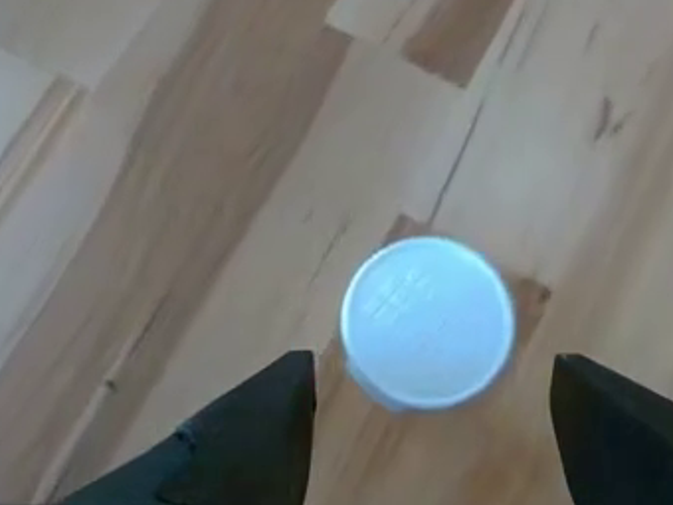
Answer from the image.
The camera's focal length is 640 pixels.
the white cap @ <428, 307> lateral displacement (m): 0.004 to the left
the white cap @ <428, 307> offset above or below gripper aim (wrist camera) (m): 0.016 up
